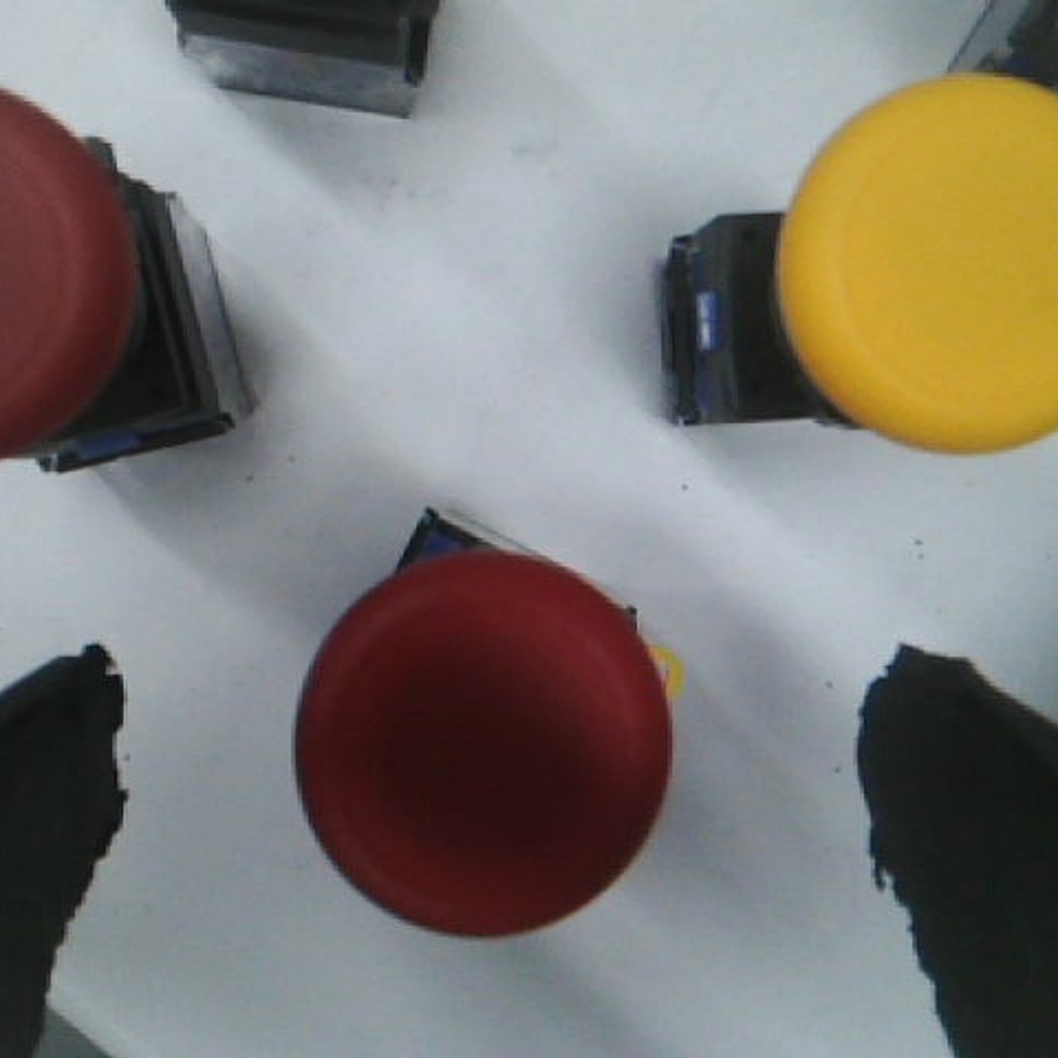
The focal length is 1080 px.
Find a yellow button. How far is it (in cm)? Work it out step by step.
Position in the image: (968, 247)
Edge pixels: (966, 73), (966, 450)
Span in the image = 450 − 73 = 377 px
Physical span ≈ 3.8 cm
Distance from the camera = focal length × physical span / span in the image = 1080 × 3.8 / 377 = 10.9 cm
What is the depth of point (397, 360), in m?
0.18
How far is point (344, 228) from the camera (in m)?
0.18
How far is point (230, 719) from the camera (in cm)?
18.0
